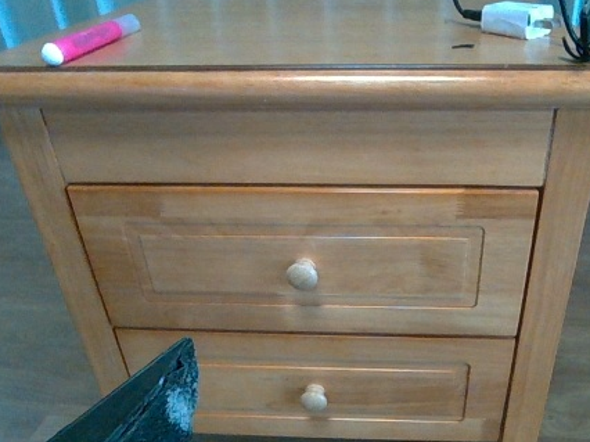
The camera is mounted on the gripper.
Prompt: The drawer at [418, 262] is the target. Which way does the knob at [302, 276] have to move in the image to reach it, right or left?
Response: right

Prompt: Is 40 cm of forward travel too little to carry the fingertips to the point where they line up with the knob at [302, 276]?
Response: no

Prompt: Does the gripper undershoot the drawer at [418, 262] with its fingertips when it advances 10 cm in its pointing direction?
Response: yes

